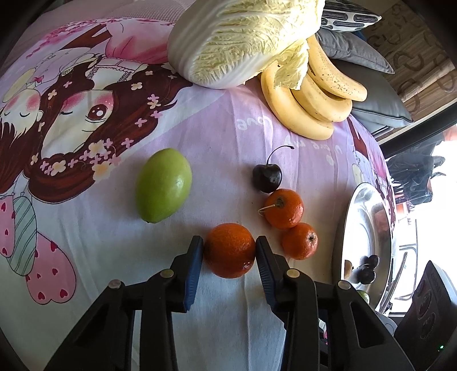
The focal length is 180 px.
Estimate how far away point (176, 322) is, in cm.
10.5
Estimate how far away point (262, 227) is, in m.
0.157
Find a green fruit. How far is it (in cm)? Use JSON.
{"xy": [163, 185], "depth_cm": 10.6}
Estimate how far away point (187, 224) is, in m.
0.132
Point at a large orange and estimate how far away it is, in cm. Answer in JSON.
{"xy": [230, 252], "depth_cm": 10.8}
